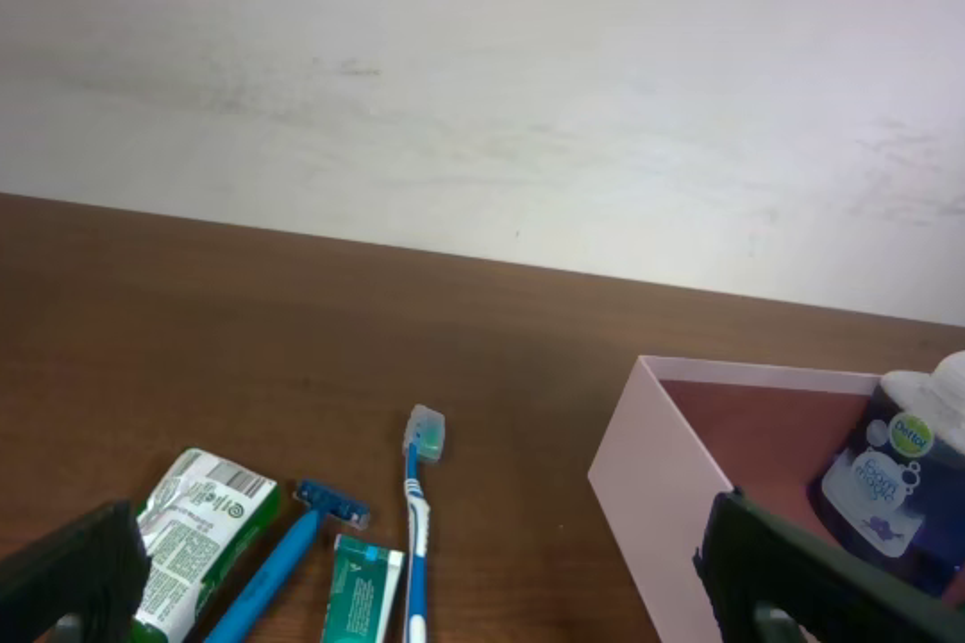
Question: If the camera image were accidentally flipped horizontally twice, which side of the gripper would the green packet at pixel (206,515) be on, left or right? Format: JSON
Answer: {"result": "left"}

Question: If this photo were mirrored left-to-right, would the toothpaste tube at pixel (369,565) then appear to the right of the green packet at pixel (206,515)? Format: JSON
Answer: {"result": "no"}

